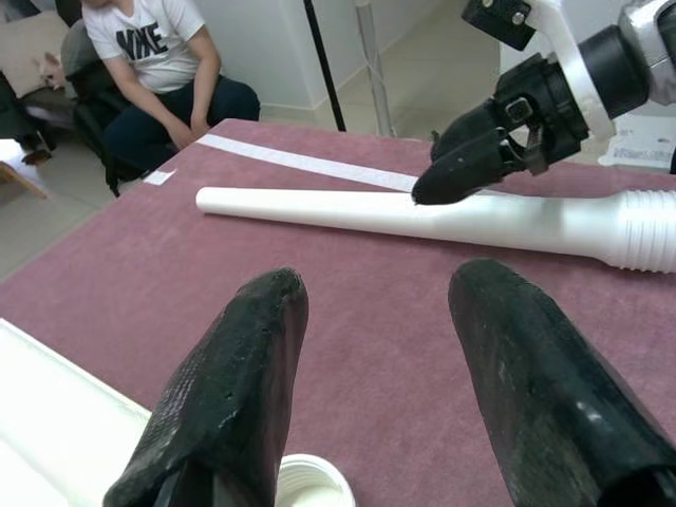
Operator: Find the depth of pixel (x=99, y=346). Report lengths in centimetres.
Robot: around 40.1 cm
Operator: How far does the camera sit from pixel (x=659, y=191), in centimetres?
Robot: around 28.7 cm
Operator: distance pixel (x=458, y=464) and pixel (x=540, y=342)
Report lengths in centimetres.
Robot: around 20.8 cm
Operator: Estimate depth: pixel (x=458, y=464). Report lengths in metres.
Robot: around 0.240 m
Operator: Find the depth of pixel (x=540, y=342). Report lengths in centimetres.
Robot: around 6.4 cm
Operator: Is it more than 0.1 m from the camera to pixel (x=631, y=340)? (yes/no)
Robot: yes
